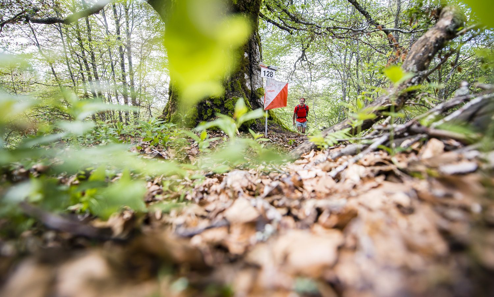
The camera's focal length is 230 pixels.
distance from camera to the rotting log at pixel (409, 66) ... 184 cm
